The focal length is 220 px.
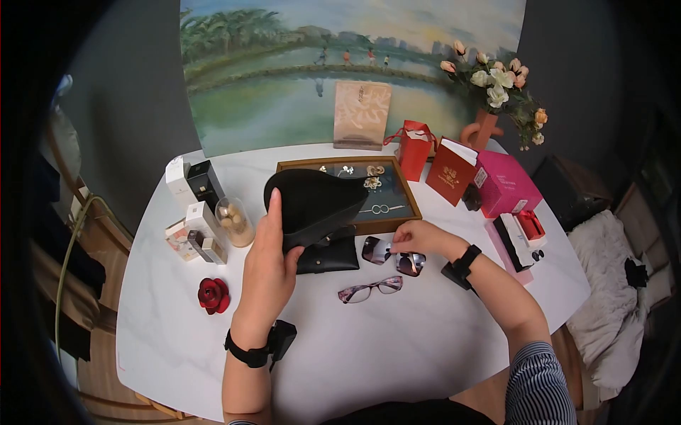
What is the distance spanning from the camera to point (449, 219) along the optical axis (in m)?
0.567

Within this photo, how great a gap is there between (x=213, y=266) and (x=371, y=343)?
378mm

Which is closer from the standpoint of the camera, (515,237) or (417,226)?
(417,226)

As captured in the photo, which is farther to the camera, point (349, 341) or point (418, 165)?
point (418, 165)

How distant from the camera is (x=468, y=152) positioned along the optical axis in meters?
0.533

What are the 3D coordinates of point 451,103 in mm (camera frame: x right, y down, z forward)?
(332, -436, 646)

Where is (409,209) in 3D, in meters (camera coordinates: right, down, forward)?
(0.125, -0.039, 0.536)

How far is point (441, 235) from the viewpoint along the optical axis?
0.383m

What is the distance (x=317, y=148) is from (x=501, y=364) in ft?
2.616

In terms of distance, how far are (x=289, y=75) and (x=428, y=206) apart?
0.567 meters

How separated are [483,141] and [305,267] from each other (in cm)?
70.5

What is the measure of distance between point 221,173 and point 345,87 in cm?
48.2

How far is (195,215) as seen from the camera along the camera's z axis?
34.7 centimetres

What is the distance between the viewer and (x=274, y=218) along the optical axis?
22.3cm

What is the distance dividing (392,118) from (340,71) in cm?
26.0

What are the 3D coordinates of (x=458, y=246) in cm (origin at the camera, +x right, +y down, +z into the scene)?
(17.2, 3.7, 35.1)

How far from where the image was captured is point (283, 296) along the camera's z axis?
23.6 cm

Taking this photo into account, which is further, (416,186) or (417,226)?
(416,186)

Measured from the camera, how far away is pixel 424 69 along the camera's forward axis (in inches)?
21.59

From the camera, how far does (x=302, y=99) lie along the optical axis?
0.587 m

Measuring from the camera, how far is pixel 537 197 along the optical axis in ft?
1.752

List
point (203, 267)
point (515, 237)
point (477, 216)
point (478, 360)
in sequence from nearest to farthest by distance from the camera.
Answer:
point (478, 360)
point (203, 267)
point (515, 237)
point (477, 216)

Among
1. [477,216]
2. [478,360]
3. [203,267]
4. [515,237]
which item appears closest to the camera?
[478,360]
